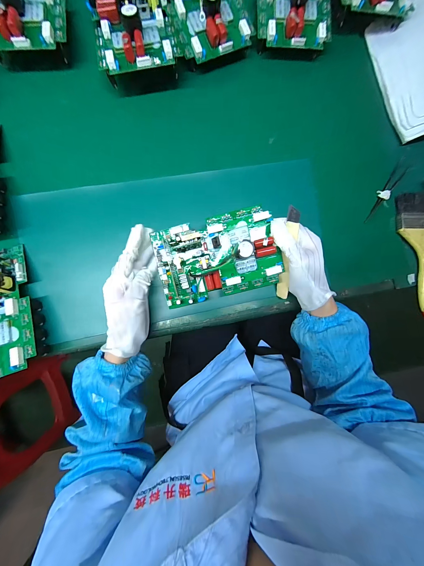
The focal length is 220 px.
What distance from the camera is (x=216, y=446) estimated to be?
25.6 centimetres

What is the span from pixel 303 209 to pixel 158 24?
1.146 feet

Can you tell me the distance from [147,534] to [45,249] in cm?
37.1

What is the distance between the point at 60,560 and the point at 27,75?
0.618 metres

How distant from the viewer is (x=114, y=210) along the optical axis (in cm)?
37.5

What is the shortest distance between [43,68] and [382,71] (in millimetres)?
563

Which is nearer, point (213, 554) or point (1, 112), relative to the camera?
point (213, 554)

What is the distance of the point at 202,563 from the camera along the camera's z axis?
152 millimetres

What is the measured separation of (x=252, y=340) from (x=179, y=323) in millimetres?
214

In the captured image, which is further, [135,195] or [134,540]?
[135,195]

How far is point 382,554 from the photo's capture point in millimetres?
150

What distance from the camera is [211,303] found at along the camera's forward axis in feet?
1.193

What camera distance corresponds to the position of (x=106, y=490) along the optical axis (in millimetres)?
269

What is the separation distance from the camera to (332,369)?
327 millimetres

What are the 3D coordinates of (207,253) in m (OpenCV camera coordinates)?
(-0.006, -0.044, 0.326)

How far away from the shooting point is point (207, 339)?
0.532 meters

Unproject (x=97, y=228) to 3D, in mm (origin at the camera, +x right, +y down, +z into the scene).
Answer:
(-192, -91, 372)

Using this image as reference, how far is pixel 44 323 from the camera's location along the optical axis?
33.2 cm

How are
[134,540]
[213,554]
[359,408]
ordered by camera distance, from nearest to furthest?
[213,554]
[134,540]
[359,408]

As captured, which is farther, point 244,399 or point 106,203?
point 106,203

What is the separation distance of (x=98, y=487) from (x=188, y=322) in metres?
0.228

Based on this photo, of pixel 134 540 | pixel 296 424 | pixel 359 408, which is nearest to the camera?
pixel 134 540

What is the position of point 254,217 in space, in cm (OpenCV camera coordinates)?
(6.0, -9.3, 31.6)
